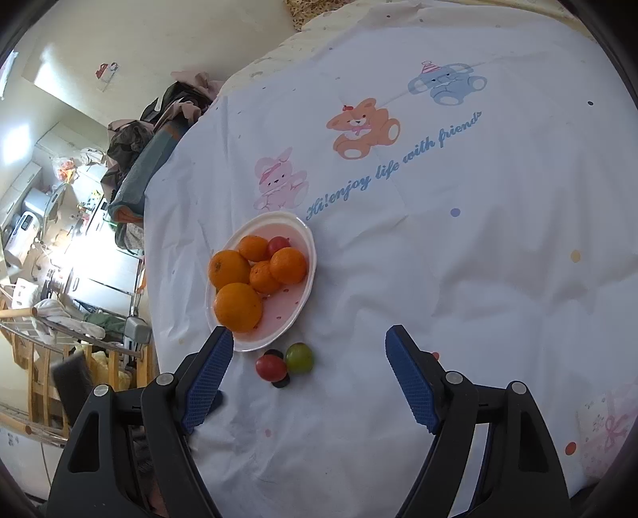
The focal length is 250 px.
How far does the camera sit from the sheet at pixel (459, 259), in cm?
19.0
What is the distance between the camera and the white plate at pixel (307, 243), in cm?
29.6
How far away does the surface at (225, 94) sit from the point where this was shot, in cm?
69.5
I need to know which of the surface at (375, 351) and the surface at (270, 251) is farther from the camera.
surface at (270, 251)
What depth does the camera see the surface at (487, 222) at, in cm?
17.9
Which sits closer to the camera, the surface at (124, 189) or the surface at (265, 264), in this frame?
surface at (265, 264)
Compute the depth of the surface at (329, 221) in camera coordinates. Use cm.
30.0
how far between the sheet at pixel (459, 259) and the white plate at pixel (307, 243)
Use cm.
17.3
